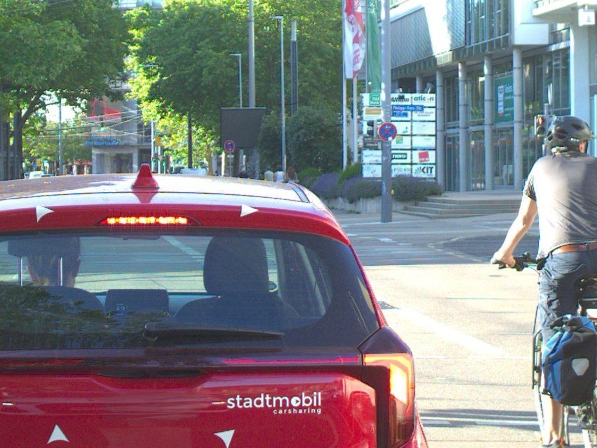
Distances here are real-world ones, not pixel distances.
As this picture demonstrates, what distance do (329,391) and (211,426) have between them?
1.07ft

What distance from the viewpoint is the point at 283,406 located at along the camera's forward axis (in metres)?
5.15

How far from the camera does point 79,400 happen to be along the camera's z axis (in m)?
5.11

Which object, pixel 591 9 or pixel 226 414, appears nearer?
pixel 226 414

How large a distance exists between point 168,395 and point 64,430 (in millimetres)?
282

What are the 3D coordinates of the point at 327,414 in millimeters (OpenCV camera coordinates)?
(75, 496, 5165)

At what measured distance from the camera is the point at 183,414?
201 inches

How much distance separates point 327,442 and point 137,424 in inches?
19.6

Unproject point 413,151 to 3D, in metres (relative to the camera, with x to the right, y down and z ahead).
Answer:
(4.04, -2.52, 68.84)

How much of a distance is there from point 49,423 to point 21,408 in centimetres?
8

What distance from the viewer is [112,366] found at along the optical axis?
16.9 ft

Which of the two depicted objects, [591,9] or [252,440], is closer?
[252,440]

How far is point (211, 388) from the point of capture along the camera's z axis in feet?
16.8

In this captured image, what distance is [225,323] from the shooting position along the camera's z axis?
512 centimetres

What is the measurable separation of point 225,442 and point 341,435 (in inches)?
12.3

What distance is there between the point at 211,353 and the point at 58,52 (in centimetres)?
5940

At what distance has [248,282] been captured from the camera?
5293 millimetres

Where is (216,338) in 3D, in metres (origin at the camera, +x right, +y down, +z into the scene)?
(-0.22, 0.30, 5.22)

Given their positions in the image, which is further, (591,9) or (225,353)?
(591,9)

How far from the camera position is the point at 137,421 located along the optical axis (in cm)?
507

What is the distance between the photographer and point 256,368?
5.15 meters
